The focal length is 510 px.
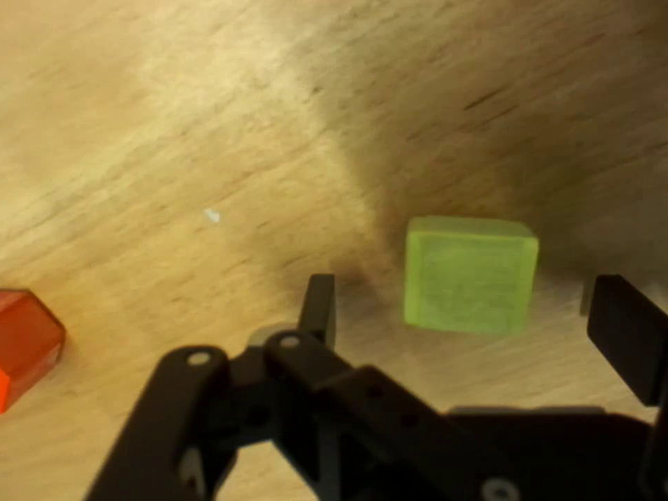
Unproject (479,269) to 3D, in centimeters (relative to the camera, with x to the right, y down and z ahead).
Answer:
(3.8, 0.5, 13.1)

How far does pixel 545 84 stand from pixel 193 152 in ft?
0.352

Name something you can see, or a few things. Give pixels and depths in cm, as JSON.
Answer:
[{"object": "yellow-green block", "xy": [472, 281], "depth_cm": 13.3}]

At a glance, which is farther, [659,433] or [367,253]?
[367,253]

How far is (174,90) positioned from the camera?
0.518ft

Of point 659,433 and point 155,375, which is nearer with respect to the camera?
point 659,433

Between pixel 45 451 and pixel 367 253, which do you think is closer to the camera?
pixel 367 253

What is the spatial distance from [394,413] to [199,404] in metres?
0.037

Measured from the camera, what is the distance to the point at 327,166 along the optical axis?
0.159 m

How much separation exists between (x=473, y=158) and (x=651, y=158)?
50 millimetres

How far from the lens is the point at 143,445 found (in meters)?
0.087

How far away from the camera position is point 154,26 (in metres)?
0.151

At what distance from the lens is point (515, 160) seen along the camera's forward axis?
0.480ft

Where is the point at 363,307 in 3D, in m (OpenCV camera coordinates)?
(0.011, 0.020, 0.178)

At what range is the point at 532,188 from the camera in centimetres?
14.9

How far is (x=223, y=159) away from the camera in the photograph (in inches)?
6.48

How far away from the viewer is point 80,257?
192 millimetres

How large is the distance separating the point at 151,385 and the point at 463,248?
0.079m
